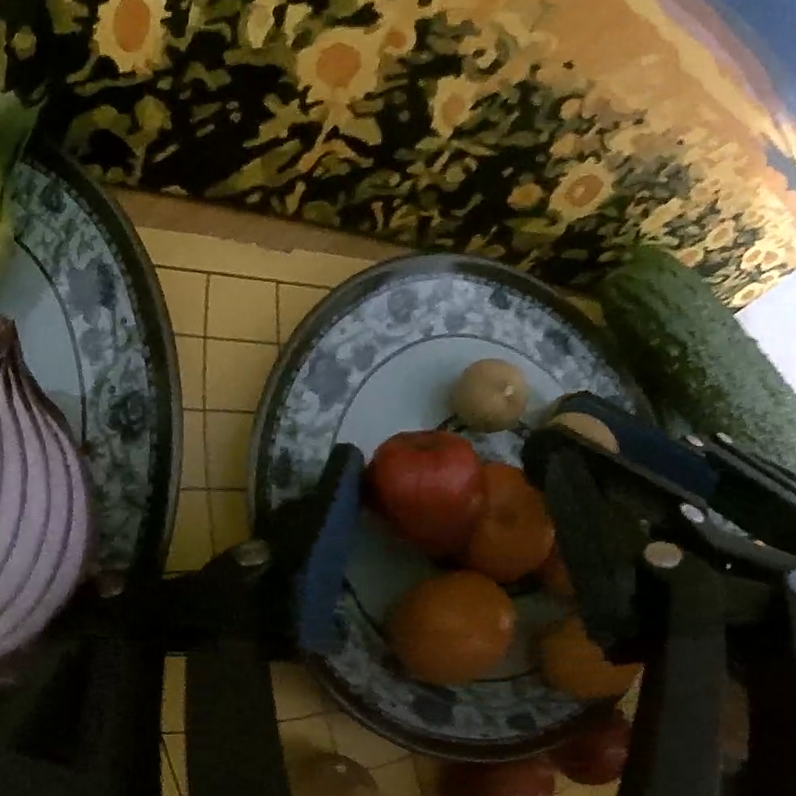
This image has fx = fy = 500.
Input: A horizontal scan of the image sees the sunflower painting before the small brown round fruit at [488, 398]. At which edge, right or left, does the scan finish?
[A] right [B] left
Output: A
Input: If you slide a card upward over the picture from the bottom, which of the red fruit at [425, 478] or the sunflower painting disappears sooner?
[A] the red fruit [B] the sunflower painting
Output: A
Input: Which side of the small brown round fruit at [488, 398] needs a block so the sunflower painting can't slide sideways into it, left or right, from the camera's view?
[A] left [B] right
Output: A
